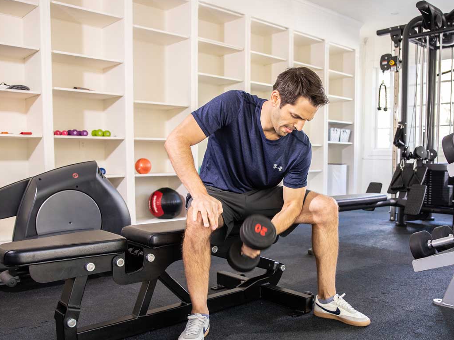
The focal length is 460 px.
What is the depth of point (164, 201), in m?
4.016
